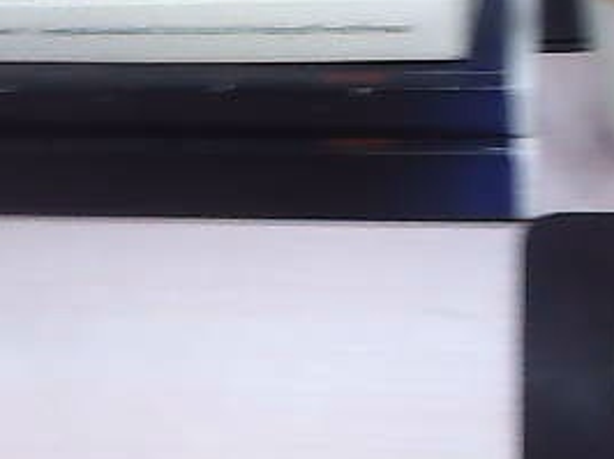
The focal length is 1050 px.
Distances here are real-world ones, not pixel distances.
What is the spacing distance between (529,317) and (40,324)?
0.159m

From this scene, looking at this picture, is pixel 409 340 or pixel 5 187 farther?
pixel 5 187

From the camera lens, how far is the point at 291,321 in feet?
1.111

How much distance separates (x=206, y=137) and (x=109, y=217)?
0.050 metres

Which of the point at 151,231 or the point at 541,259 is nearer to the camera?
the point at 541,259

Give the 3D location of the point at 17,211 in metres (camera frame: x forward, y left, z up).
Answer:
(0.404, 0.109, 0.007)

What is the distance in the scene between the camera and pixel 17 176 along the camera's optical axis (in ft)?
1.303

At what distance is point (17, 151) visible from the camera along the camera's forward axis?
0.393 meters

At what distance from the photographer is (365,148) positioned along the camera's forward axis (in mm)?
368

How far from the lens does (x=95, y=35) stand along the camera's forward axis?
393 mm

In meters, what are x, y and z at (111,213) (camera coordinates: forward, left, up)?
(0.397, 0.072, 0.006)

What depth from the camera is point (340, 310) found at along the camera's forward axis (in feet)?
1.116

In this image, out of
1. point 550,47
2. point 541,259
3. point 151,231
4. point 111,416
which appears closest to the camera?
point 111,416

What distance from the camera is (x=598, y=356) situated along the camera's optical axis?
304 millimetres

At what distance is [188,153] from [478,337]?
127mm

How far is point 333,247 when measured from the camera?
36.9cm

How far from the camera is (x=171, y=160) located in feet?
1.253

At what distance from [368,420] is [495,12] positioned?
17.5cm

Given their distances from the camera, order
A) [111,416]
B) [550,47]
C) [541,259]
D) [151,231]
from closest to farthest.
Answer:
[111,416], [541,259], [151,231], [550,47]

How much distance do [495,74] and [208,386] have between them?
0.145 metres

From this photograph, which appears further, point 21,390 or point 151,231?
point 151,231

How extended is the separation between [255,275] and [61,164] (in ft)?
0.288

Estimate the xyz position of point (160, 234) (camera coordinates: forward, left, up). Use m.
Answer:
(0.387, 0.053, -0.002)
